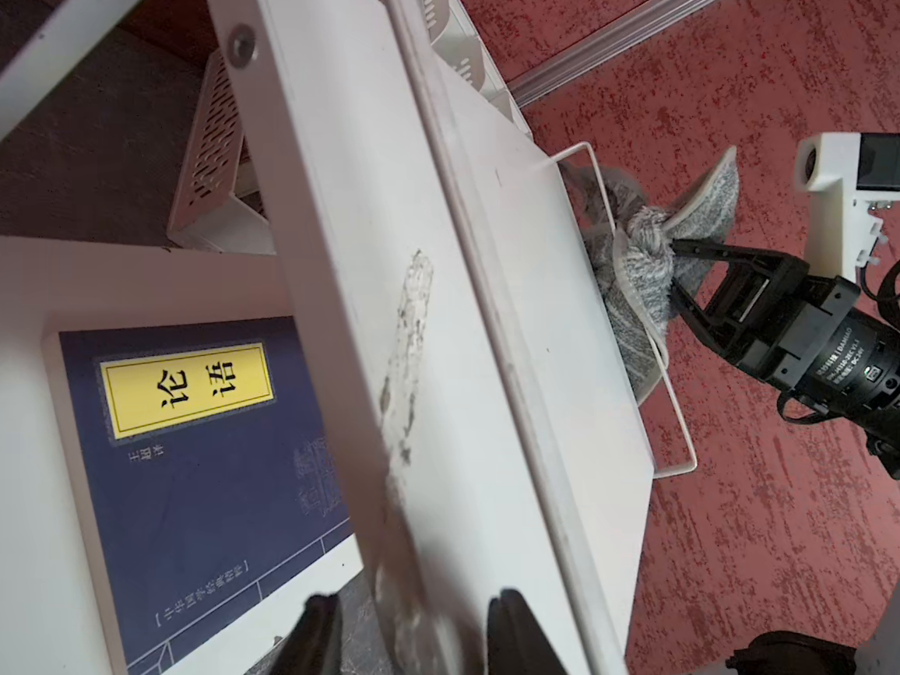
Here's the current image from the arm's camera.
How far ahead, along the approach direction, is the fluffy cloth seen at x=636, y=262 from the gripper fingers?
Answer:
Ignoring sideways offset, the fluffy cloth is ahead of the fingertips along the tool axis by 24.2 cm.
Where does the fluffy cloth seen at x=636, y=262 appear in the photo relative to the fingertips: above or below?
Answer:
The fluffy cloth seen at x=636, y=262 appears above the fingertips in the photo.
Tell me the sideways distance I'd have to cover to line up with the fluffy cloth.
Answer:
For the fingers to line up with the fluffy cloth, the hand should shift 13.6 cm to the right.
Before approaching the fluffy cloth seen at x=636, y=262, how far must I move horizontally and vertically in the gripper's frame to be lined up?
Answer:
The alignment correction needed for the fluffy cloth seen at x=636, y=262 in the tool frame is 13.6 cm to the right and 2.9 cm down.
